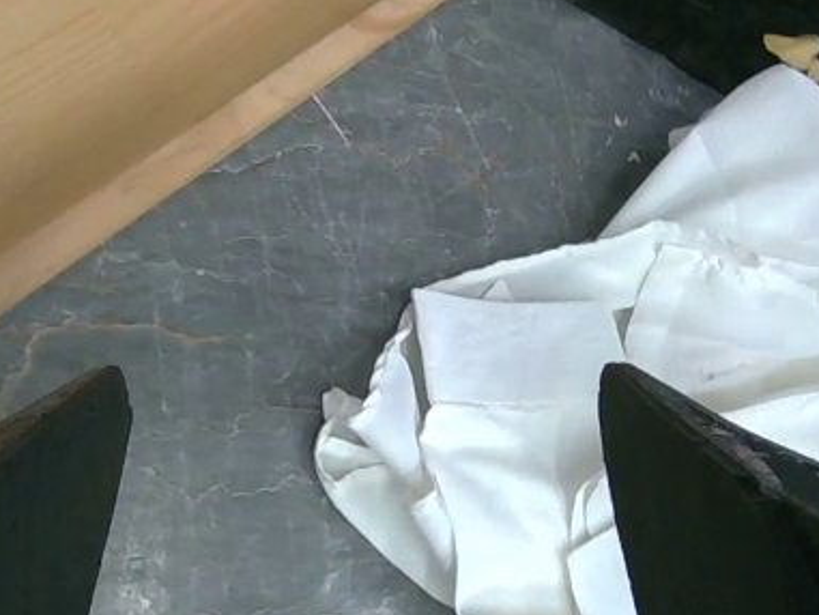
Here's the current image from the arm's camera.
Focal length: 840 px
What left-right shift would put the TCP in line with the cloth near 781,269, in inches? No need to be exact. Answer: 9 inches to the right
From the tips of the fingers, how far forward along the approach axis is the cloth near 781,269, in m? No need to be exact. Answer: roughly 0.22 meters
